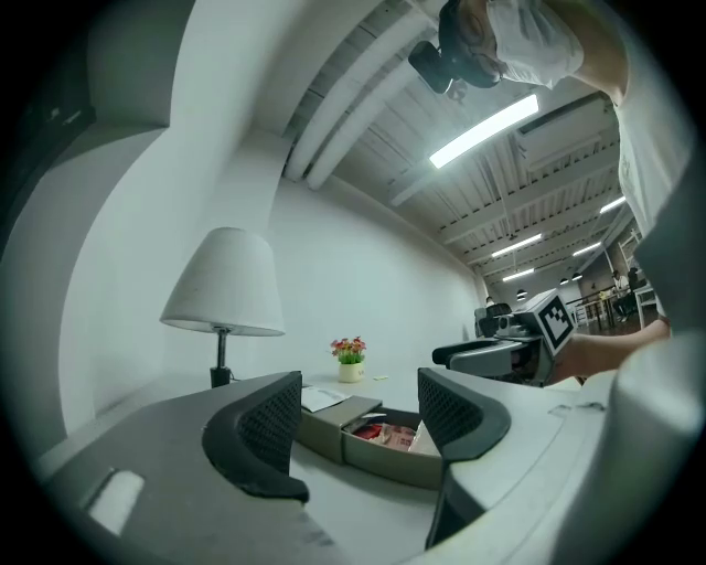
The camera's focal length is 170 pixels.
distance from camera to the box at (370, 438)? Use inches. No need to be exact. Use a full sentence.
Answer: The box at (370, 438) sits 8 in from the camera.
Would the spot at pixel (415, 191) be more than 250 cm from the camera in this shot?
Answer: No.
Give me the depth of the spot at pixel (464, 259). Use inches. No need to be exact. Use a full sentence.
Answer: Looking through the camera, the spot at pixel (464, 259) is about 156 in away.
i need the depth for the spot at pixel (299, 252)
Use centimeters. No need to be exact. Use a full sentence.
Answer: The z-distance from the camera to the spot at pixel (299, 252) is 129 cm.
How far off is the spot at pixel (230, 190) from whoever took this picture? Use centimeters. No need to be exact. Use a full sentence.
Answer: The spot at pixel (230, 190) has a depth from the camera of 81 cm.
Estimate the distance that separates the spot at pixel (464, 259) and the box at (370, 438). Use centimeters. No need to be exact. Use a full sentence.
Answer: distance from the spot at pixel (464, 259) to the box at (370, 438) is roughly 482 cm
